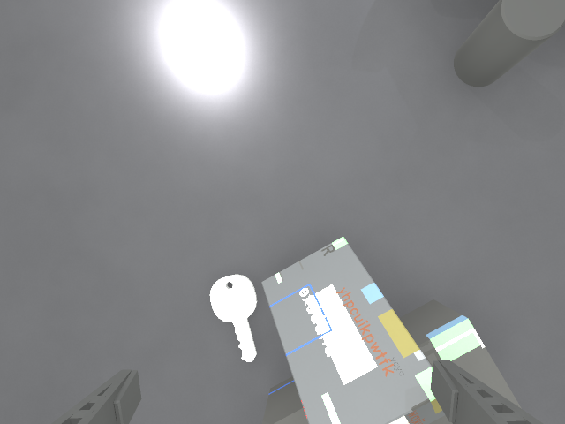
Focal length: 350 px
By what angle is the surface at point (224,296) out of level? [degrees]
0

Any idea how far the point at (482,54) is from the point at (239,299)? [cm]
17.7

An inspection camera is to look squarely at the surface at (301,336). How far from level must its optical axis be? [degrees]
44

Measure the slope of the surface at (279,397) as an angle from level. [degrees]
90

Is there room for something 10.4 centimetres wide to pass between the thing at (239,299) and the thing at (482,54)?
yes

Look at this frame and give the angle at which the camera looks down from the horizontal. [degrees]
85

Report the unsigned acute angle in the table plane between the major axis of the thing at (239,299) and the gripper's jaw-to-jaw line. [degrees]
76

